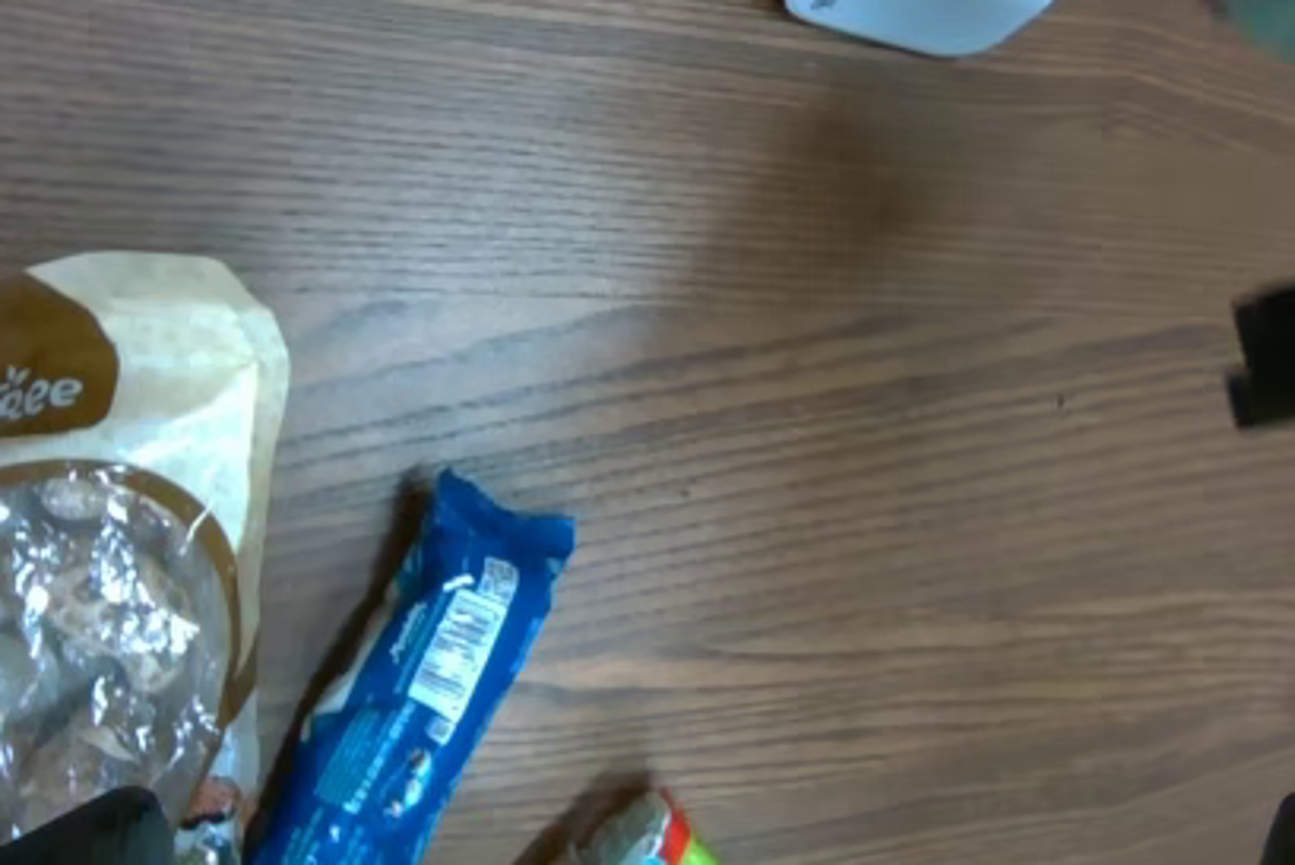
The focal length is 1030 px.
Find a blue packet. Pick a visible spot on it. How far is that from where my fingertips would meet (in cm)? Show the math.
Where the fingertips would meet: pixel (691, 849), depth ≈ 9.5 cm
Blue packet: pixel (403, 714), depth ≈ 29.3 cm
Ahead = object depth - fingertip depth = 29.3 - 9.5 = 19.8 cm
Right of the fingertips ≈ -8.4 cm
Down from the fingertips ≈ 3.2 cm
Straight-line distance = √(ahead² + right² + down²) = √(19.8² + (-8.4)² + 3.2²) = 21.7 cm
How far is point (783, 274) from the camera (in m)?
0.374
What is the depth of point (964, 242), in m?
0.404
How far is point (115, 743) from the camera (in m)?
0.257
